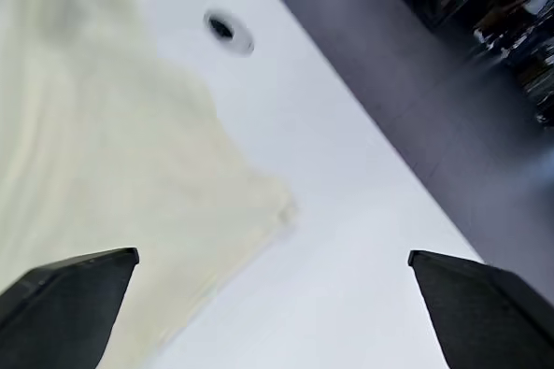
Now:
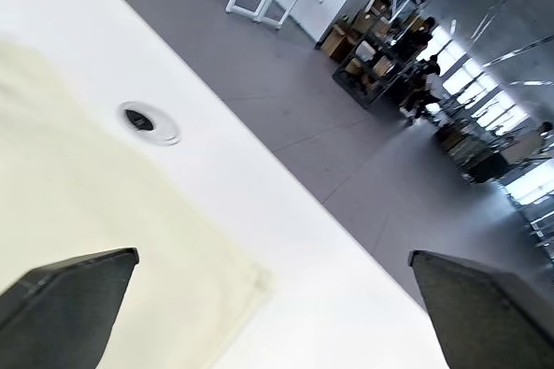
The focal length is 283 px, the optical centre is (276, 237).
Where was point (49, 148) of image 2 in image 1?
[156, 49]
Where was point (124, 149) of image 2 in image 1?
[211, 55]
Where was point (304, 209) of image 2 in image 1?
[363, 125]
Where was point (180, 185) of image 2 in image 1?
[257, 91]
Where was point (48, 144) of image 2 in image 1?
[155, 46]
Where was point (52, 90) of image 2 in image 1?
out of view
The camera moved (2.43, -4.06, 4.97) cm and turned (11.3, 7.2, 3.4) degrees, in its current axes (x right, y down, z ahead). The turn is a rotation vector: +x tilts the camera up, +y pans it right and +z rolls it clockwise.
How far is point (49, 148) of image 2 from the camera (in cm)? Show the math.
Same point in image 1: (156, 49)
Lens distortion: small
With the camera's turn undone = (156, 49) rotated by (-11.3, -7.2, -3.4) degrees = (117, 120)
Shift in x = 117 - 49 = 68 px
Pixels from centre = 117 - 276 = -159 px
Depth = (focal length * move right - pixels from centre * move ahead) / shift = (283 * 2.43 - (-159) * 4.97) / 68 = (687.69 - (-790.23)) / 68 = 1477.92 / 68 = 21.7 cm
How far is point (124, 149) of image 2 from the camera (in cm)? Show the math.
Same point in image 1: (211, 55)
Lens distortion: small
With the camera's turn undone = (211, 55) rotated by (-11.3, -7.2, -3.4) degrees = (172, 126)
Shift in x = 172 - 124 = 48 px
Pixels from centre = 172 - 276 = -104 px
Depth = (focal length * move right - pixels from centre * move ahead) / shift = (283 * 2.43 - (-104) * 4.97) / 48 = (687.69 - (-516.88)) / 48 = 1204.57 / 48 = 25.1 cm
